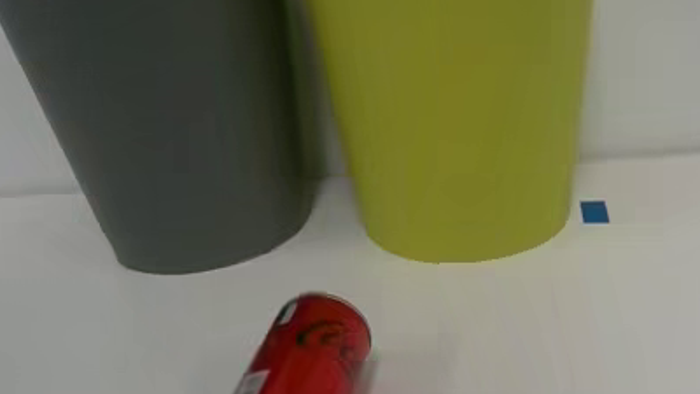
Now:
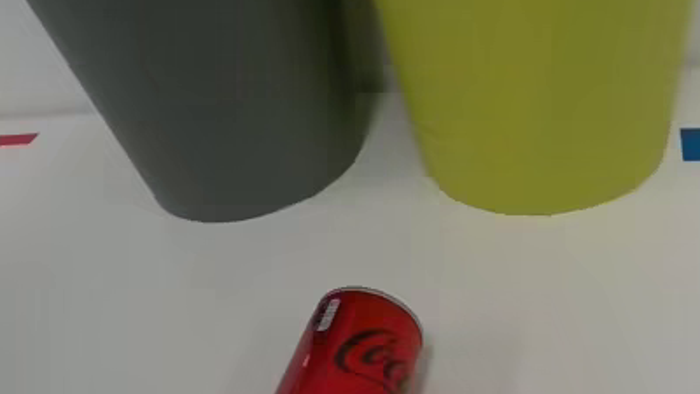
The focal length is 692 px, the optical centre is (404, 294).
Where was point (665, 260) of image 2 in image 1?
[572, 290]
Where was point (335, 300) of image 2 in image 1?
[293, 304]
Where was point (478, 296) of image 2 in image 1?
[416, 321]
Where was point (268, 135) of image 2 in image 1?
[229, 194]
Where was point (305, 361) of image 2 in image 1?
[270, 342]
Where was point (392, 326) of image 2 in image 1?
[346, 321]
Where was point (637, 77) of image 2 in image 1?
[541, 144]
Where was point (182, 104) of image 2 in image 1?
[156, 161]
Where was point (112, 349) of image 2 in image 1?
[76, 373]
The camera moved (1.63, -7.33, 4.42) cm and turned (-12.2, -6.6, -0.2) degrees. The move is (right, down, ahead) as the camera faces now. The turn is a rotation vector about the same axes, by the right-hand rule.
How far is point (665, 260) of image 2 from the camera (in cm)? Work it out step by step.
Match in image 1: (572, 290)
Lens distortion: small
Without the rotation = (572, 290) rotated by (12.2, 6.6, 0.2) degrees = (665, 138)
Shift in y = 138 − 260 = -122 px
Pixels from centre = 138 − 294 = -156 px
Depth = (focal length × move down − pixels from centre × move ahead) / shift = (692 × (-7.33) − (-156) × 4.42) / (-122) = (-5072.36 − (-689.52)) / (-122) = -4382.84 / (-122) = 35.9 cm
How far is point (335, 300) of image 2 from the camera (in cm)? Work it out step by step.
Match in image 1: (293, 304)
Lens distortion: small
Without the rotation = (293, 304) rotated by (12.2, 6.6, 0.2) degrees = (373, 155)
Shift in y = 155 − 300 = -145 px
Pixels from centre = 155 − 294 = -139 px
Depth = (focal length × move down − pixels from centre × move ahead) / shift = (692 × (-7.33) − (-139) × 4.42) / (-145) = (-5072.36 − (-614.38)) / (-145) = -4457.98 / (-145) = 30.7 cm
